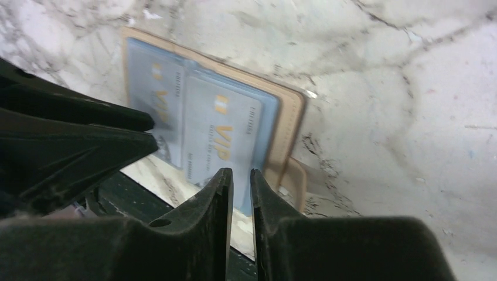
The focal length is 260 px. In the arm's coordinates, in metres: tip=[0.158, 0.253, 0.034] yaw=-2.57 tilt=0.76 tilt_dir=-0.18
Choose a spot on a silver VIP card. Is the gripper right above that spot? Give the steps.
Silver VIP card: at (221, 120)
Spot straight below the gripper: (259, 161)
Gap right in the picture ≈ -0.029 m
Gap up in the picture ≈ 0.023 m
Picture right, in the arm's axes = (cos(yaw), sin(yaw)) = (cos(-2.57), sin(-2.57)) = (-0.841, -0.541)
Picture up, in the arm's axes = (-sin(yaw), cos(yaw)) = (0.541, -0.841)
Move = gap right × picture right + gap up × picture up = -0.029 × (-0.841, -0.541) + 0.023 × (0.541, -0.841) = (0.037, -0.004) m
New position = tip + move = (0.158, 0.253) + (0.037, -0.004) = (0.195, 0.249) m
Length of the move = √(0.037² + (-0.004)²) = 0.037 m
Lined up (within 0.02 m)? 0.037 ≥ 0.02, so no
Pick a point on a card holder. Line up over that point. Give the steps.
Card holder: at (283, 172)
Spot straight below the gripper: (259, 161)
Gap right in the picture ≈ 0.016 m
Gap up in the picture ≈ -0.004 m
Picture right, in the arm's axes = (cos(yaw), sin(yaw)) = (cos(-2.57), sin(-2.57)) = (-0.841, -0.541)
Picture up, in the arm's axes = (-sin(yaw), cos(yaw)) = (0.541, -0.841)
Move = gap right × picture right + gap up × picture up = 0.016 × (-0.841, -0.541) + (-0.004) × (0.541, -0.841) = (-0.016, -0.005) m
New position = tip + move = (0.158, 0.253) + (-0.016, -0.005) = (0.142, 0.248) m
Length of the move = √((-0.016)² + (-0.005)²) = 0.017 m
Lined up before the move (within 0.02 m)? 0.017 < 0.02, so yes
